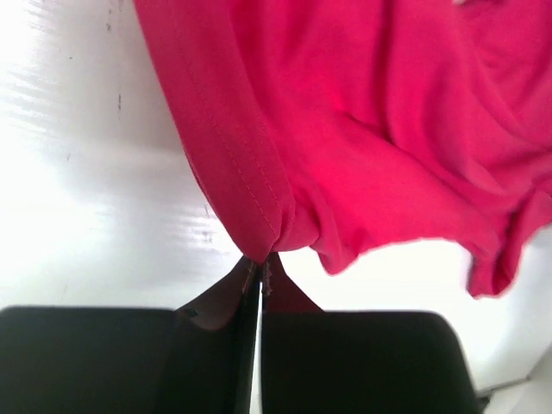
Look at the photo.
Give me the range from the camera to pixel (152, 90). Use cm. 15.2
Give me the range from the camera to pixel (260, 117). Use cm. 16.3
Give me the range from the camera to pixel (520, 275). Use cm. 44.9
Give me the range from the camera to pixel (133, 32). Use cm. 13.9
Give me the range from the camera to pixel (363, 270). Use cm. 28.3
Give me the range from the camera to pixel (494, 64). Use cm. 21.9
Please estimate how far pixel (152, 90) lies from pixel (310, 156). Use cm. 8.8
